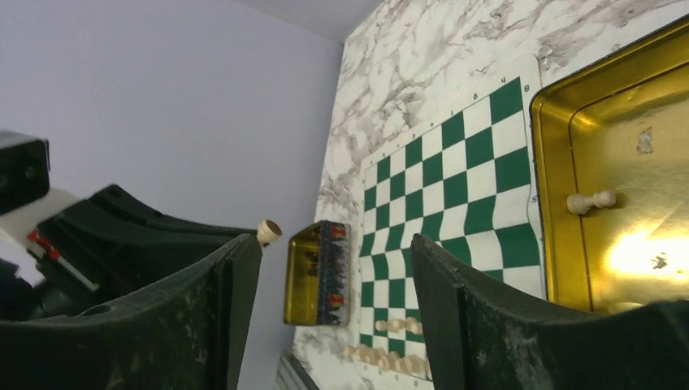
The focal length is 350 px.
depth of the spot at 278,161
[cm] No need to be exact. 79
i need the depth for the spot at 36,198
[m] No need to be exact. 0.22
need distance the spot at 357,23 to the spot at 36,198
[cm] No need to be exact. 69
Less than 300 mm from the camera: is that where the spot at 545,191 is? yes
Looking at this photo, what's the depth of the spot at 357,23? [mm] 758
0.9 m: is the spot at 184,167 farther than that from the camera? no
